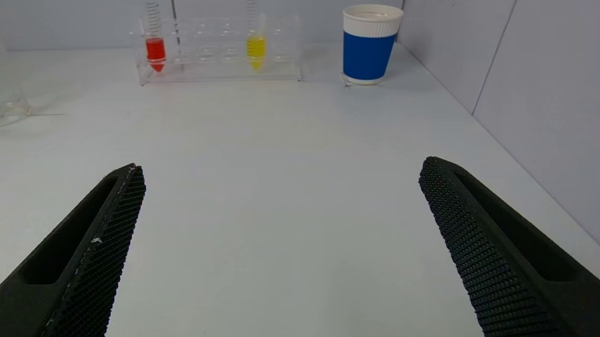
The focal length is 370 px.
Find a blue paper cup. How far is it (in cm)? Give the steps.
Pixel: (365, 59)
Edges: (373, 4), (373, 84)
Span in the image = 84 - 4 = 80 px
True span ~ 11.2 cm
Depth = focal length * true span / span in the image = 370 * 11.2 / 80 = 51.8 cm
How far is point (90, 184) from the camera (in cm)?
35.9
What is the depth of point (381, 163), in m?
0.37
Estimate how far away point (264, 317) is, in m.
0.24
